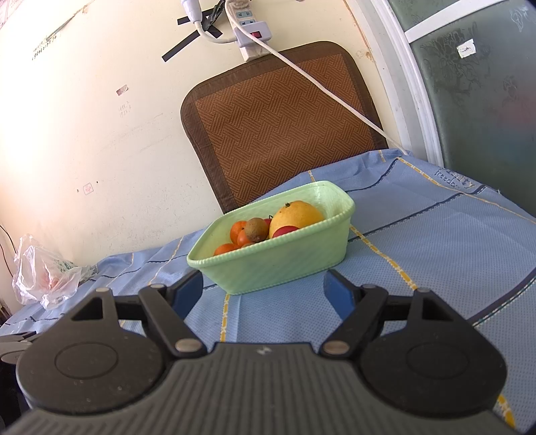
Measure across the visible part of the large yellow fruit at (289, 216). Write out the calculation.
True span ≈ 5.0 cm
Opposite edges: (270, 223), (316, 208)
Apparent span = √((316 − 270)² + (223 − 208)²) = 48 px
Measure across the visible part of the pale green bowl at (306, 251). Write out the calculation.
True span ≈ 14.7 cm
Opposite edges: (195, 268), (352, 214)
Apparent span = √((352 − 195)² + (268 − 214)²) = 166 px
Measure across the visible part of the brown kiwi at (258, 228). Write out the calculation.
True span ≈ 2.5 cm
Opposite edges: (246, 234), (267, 225)
Apparent span = √((267 − 246)² + (234 − 225)²) = 23 px
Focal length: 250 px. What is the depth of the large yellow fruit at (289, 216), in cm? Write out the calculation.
Distance = focal length × true span ÷ apparent span = 250 × 5.0 ÷ 48 = 26.0 cm
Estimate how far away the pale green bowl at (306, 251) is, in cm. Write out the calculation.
Distance = focal length × true span ÷ apparent span = 250 × 14.7 ÷ 166 = 22.1 cm
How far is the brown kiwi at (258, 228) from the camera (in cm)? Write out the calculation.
Distance = focal length × true span ÷ apparent span = 250 × 2.5 ÷ 23 = 27.2 cm
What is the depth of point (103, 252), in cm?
57.6
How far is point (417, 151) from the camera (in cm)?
44.5
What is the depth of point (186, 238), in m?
0.525
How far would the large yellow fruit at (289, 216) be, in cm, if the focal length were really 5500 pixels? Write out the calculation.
Distance = focal length × true span ÷ apparent span = 5500 × 5.0 ÷ 48 = 572.9 cm
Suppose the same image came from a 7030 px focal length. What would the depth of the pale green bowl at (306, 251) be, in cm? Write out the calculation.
Distance = focal length × true span ÷ apparent span = 7030 × 14.7 ÷ 166 = 622.5 cm
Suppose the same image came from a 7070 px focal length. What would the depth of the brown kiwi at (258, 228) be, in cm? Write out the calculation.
Distance = focal length × true span ÷ apparent span = 7070 × 2.5 ÷ 23 = 768.5 cm
